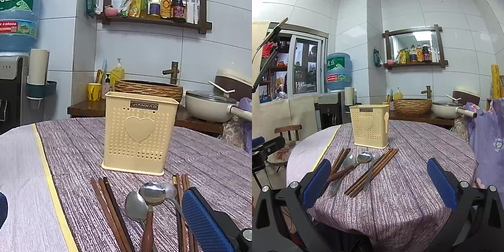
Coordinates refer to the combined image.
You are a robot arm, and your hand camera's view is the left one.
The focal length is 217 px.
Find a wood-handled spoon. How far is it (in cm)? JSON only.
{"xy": [148, 220], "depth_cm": 27.0}
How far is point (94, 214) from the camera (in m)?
0.299
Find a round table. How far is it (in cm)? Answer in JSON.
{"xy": [217, 171], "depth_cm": 45.2}
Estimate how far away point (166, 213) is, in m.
0.305
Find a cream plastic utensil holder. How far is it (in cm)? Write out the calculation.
Pixel: (139, 137)
Endpoints: (105, 129), (170, 137)
Size in the image = sqrt((170 - 105)^2 + (137 - 129)^2) = 65 px
Real size ≈ 12.9 cm
Depth = focal length * real size / size in the image = 217 * 12.9 / 65 = 43.1 cm
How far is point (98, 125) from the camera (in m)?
0.765
